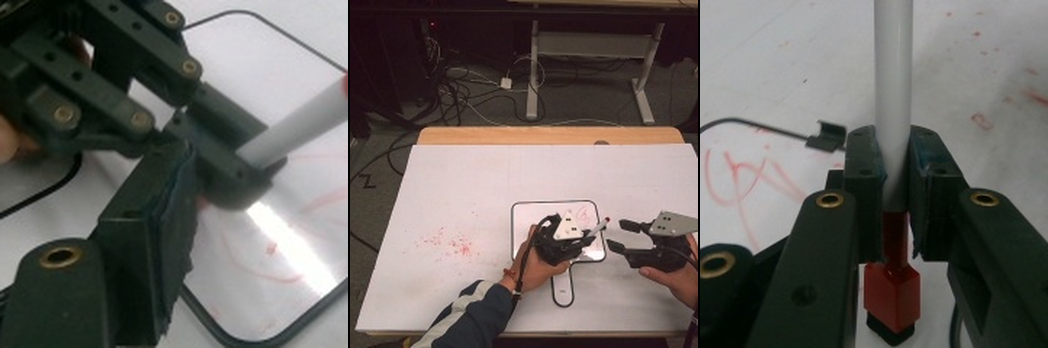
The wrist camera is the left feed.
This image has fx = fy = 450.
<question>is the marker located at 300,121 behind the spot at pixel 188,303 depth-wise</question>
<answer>No</answer>
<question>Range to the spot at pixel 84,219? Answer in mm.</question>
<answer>It's 213 mm away.</answer>
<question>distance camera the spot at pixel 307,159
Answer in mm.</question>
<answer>Somewhere near 220 mm.</answer>
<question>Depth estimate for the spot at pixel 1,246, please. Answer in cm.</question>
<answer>The depth is 21.0 cm.</answer>
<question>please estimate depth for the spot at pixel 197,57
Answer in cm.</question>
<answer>Close to 29.0 cm.</answer>
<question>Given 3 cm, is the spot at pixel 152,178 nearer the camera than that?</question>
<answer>No</answer>
